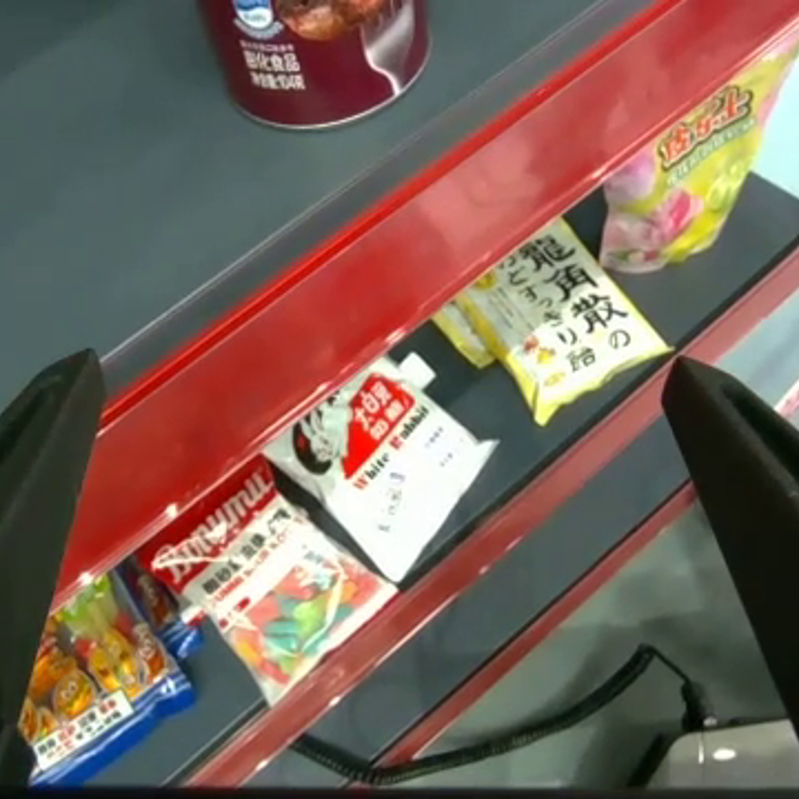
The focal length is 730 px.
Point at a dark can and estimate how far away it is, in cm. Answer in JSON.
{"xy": [322, 58], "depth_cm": 18.7}
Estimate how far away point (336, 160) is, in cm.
20.6
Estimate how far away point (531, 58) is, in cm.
21.0
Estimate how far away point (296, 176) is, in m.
0.207
